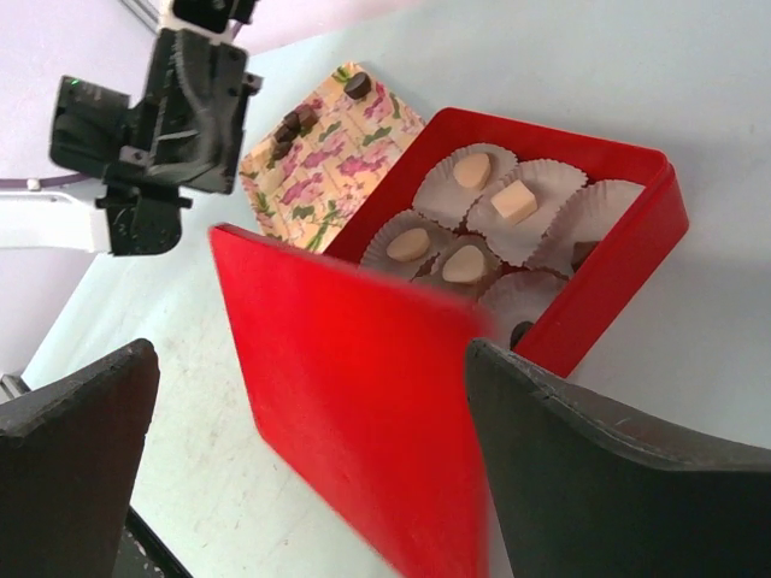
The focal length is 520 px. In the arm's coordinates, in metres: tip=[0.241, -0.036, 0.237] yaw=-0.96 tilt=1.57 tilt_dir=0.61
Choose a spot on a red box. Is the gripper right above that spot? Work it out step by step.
Red box: pixel (353, 337)
Going straight down, the gripper lands at: (558, 526)
Gap right in the picture ≈ -0.040 m
Gap up in the picture ≈ 0.068 m
Picture right, in the arm's axes = (cos(yaw), sin(yaw)) = (cos(-0.96), sin(-0.96)) = (0.574, -0.819)
Picture up, in the arm's axes = (-sin(yaw), cos(yaw)) = (0.819, 0.574)
Move = gap right × picture right + gap up × picture up = -0.040 × (0.574, -0.819) + 0.068 × (0.819, 0.574) = (0.033, 0.072) m
Goal = tip + move = (0.241, -0.036) + (0.033, 0.072) = (0.274, 0.036) m
Length of the move = √(0.033² + 0.072²) = 0.079 m
Lined up (within 0.02 m)? 0.079 ≥ 0.02, so no
